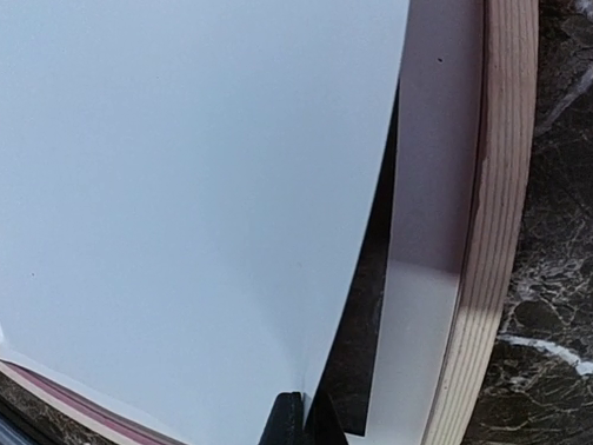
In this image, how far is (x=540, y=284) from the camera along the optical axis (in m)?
0.124

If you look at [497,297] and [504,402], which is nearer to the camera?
[497,297]

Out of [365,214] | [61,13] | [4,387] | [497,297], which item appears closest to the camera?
[497,297]

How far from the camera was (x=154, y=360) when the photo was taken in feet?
0.620

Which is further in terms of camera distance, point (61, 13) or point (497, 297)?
point (61, 13)

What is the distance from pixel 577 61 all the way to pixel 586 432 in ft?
0.508

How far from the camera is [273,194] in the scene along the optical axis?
142mm

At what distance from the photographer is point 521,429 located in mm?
142

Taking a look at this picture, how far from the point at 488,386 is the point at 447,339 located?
3.5 cm

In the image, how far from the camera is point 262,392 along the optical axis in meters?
0.171

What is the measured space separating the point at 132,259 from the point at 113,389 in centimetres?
9.6

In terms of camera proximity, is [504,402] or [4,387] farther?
[4,387]

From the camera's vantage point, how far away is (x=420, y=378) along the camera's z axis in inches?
5.59

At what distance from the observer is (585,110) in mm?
103

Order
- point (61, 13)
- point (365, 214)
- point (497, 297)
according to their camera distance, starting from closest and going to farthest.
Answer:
point (497, 297) → point (365, 214) → point (61, 13)

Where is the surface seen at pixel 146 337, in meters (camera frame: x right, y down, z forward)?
(-0.074, 0.057, 0.186)

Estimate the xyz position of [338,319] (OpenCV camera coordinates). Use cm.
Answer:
(1.5, 3.6, 14.7)

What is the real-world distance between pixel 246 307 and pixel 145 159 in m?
0.073

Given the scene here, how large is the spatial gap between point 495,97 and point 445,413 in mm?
110

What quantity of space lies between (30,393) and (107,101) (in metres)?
0.289

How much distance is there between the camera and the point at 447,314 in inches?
5.17

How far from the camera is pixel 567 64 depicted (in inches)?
3.98

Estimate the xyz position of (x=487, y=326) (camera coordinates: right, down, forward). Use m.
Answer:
(0.061, 0.034, 0.116)
